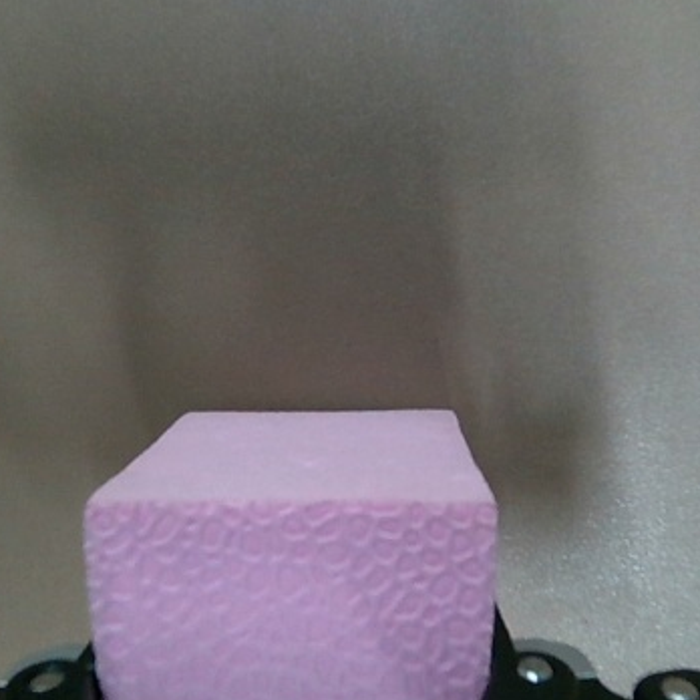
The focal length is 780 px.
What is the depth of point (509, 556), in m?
0.171
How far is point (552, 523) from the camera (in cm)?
16.9
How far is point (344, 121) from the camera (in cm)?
16.9
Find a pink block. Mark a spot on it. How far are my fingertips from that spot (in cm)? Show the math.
Where the fingertips would meet: at (313, 592), depth ~ 16.4 cm
Pink block: at (290, 566), depth ~ 11.3 cm
Forward = object depth - fingertip depth = 11.3 - 16.4 = -5.1 cm
Right of the fingertips ~ 0.0 cm
Down from the fingertips ~ -2.2 cm
Total distance = sqrt(forward**2 + right**2 + down**2) = sqrt((-5.1)**2 + 0.0**2 + (-2.2)**2) = 5.6 cm
